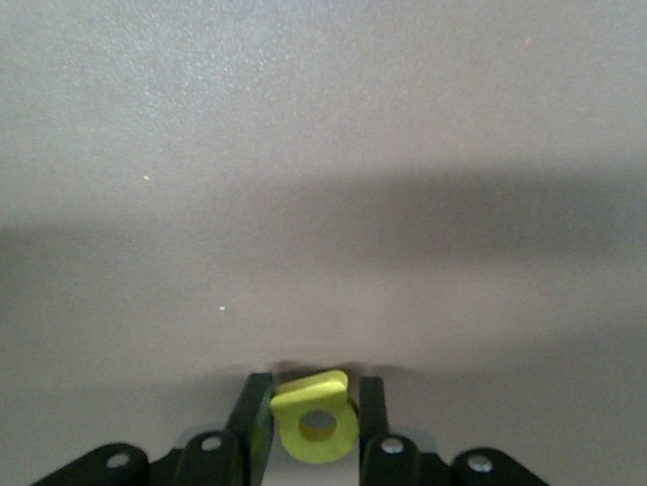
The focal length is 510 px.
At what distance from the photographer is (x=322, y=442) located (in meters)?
0.158

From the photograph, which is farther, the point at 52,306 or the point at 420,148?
the point at 52,306

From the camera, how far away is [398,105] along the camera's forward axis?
151 mm

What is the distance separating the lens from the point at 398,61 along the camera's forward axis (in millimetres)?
149

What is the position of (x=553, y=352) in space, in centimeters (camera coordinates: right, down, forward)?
(7.4, 3.5, 16.3)

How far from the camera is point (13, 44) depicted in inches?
6.26

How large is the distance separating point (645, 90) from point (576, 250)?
0.169 ft

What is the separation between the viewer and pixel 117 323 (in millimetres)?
175

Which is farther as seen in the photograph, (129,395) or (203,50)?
(129,395)

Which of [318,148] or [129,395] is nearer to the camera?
[318,148]

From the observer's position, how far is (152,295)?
0.563ft

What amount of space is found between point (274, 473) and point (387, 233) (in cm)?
9.3

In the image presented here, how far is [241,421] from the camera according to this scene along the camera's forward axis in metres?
0.134

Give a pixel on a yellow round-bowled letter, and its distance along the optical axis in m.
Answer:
(315, 420), 0.165 m

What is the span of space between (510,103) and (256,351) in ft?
0.368

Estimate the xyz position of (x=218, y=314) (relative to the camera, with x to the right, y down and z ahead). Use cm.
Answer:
(-3.4, 2.3, 17.1)

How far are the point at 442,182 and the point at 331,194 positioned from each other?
0.034 m

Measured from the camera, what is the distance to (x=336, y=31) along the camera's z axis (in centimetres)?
14.9
